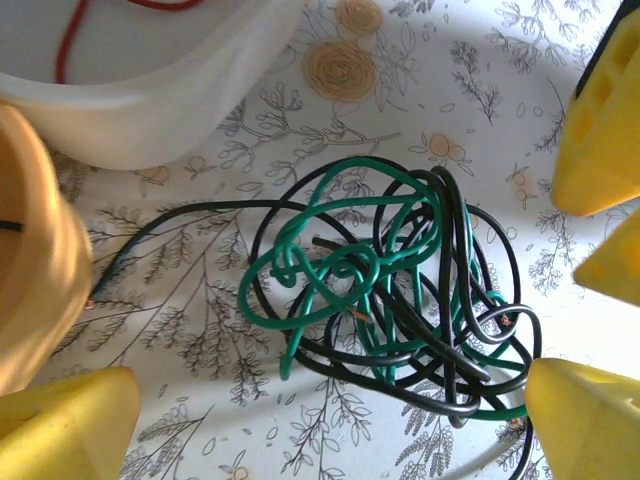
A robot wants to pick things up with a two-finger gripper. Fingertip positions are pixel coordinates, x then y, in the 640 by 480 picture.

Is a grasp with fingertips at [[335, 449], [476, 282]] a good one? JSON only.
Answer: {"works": true}

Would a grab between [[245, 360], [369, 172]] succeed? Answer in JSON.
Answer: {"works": true}

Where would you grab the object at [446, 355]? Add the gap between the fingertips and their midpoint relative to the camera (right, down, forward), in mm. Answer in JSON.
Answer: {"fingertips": [[244, 357], [384, 183]], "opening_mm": 89, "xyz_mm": [-1, 8, 150]}

